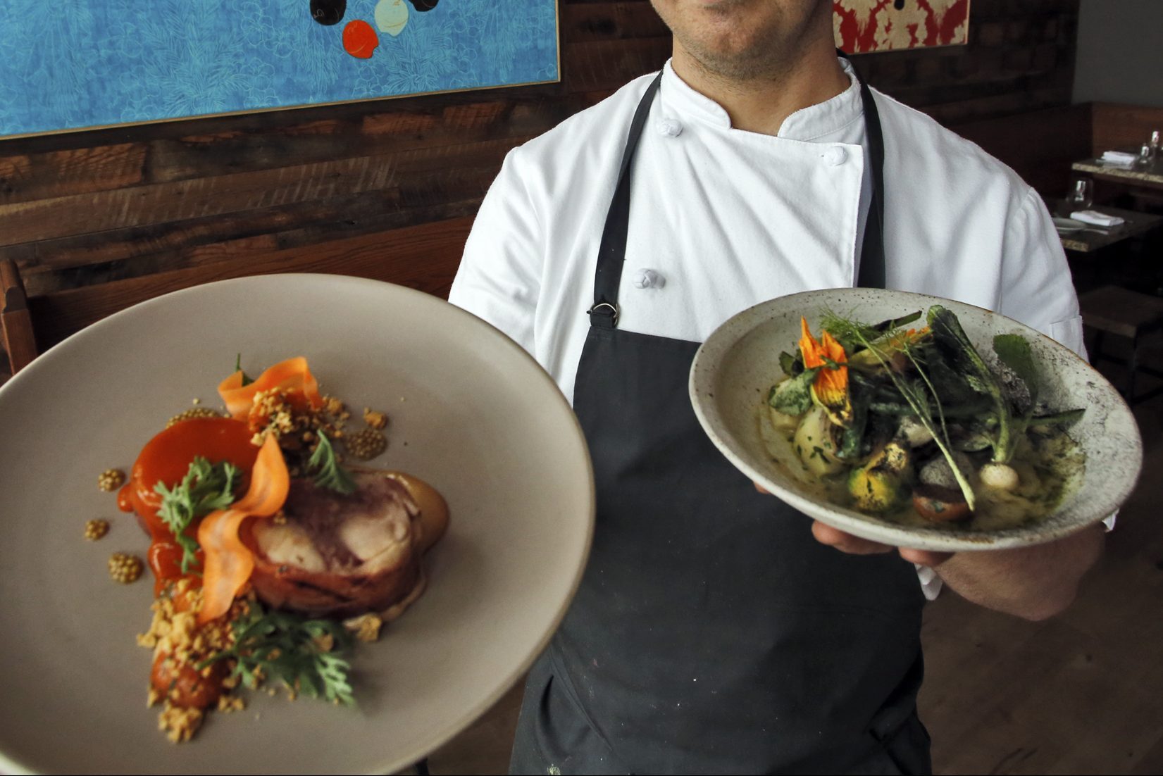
With the gripper opened to 10 mm, will the carrot ribbon seen at (226, 531) fit between the fingers? Answer yes or no. No.
What's the z-distance of the meat portion from the camera? Use mm. Roughly is fine. Answer in a sentence. It's roughly 589 mm from the lens.
Tell me how wide the meat portion is. Use mm. Roughly is fine. Tell me briefly. 84 mm or so.
The carrot ribbon seen at (226, 531) — depth? Use mm. Roughly is fine. Answer in a sentence. That's 561 mm.
